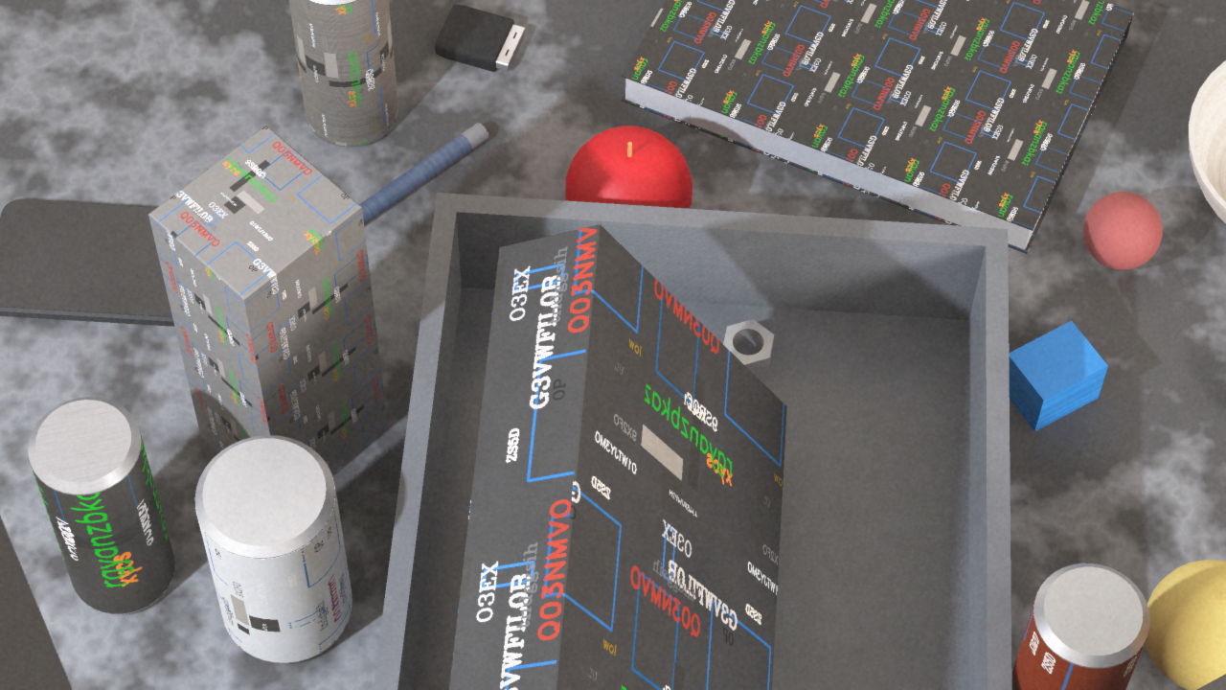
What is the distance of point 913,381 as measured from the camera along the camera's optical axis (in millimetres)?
1448

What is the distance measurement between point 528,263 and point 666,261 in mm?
199

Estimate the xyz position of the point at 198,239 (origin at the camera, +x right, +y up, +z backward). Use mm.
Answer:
(-191, 49, -1247)

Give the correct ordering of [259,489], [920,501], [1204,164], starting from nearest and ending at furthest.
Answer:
[259,489], [920,501], [1204,164]

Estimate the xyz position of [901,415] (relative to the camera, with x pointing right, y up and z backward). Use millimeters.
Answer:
(154, -37, -1437)

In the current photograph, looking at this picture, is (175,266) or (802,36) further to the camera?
(802,36)

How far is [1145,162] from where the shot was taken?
60.27 inches

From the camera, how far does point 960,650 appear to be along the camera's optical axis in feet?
4.48

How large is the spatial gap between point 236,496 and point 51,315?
24.5 centimetres

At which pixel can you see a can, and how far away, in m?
(102, 504), 1.274 m

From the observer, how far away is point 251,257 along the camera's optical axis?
1242 mm

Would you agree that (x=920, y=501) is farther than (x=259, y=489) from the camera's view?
Yes

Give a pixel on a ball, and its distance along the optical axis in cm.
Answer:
(1123, 230), 145.9 cm

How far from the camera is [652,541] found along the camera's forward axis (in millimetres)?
1234

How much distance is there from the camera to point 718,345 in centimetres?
133.1

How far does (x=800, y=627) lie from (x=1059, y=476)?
0.17 meters

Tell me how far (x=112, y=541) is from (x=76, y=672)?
0.296 ft

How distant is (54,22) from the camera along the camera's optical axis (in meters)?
1.58

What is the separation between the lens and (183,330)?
1.33 metres
